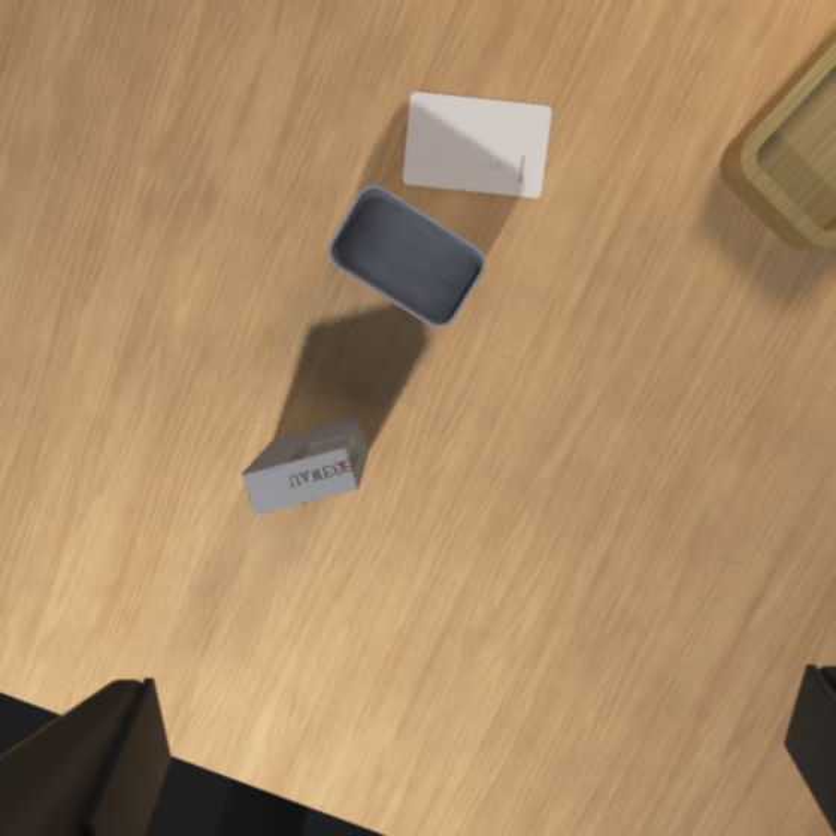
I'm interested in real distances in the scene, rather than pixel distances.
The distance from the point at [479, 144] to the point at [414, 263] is 3.2 in.
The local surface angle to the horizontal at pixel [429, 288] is 0°.
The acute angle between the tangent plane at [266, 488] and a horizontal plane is 0°.
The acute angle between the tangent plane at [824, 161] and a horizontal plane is 0°.
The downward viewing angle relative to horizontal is 79°.
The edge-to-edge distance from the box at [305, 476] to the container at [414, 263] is 3.0 in.
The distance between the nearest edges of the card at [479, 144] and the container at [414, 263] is 0.5 in.
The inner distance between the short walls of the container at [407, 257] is 3.1 in.
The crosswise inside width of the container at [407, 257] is 1.9 in.
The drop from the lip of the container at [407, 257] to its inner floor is 1.8 in.
